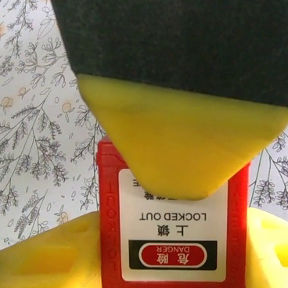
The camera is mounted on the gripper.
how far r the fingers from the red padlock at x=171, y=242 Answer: 17 millimeters
